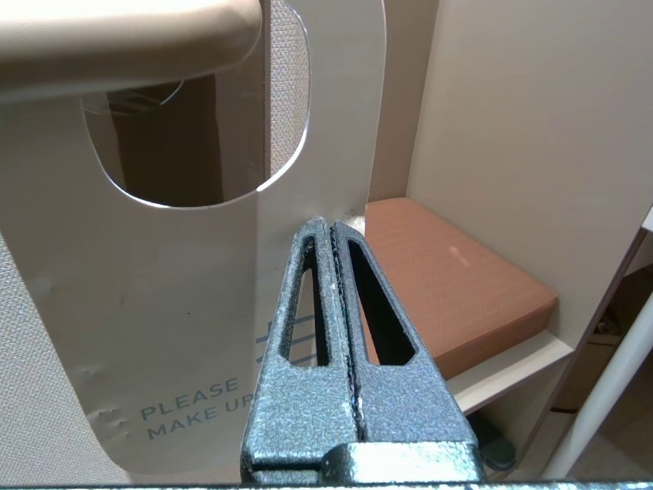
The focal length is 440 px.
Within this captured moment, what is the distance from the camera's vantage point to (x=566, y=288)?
826 millimetres

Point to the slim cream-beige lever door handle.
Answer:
[43, 47]

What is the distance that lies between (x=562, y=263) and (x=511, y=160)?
0.206 m

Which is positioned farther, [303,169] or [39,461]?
[39,461]

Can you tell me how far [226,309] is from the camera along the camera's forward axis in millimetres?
133

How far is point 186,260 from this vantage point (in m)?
0.117

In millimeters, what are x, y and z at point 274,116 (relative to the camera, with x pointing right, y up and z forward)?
(-19, 46, 158)

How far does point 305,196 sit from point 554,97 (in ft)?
2.531

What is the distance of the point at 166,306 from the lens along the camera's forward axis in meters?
0.122

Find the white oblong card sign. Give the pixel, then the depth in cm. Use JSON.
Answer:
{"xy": [160, 285], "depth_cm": 11.7}

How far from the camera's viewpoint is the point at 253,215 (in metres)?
0.121

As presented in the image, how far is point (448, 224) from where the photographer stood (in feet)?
3.346

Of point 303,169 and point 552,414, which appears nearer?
point 303,169

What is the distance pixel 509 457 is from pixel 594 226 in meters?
0.566

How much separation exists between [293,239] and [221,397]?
6.7 centimetres

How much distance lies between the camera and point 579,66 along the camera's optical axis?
71.2cm

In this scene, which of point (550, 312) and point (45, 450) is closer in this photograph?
point (45, 450)

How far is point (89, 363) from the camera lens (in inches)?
4.67

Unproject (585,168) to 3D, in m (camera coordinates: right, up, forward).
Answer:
(0.415, 0.123, 0.743)
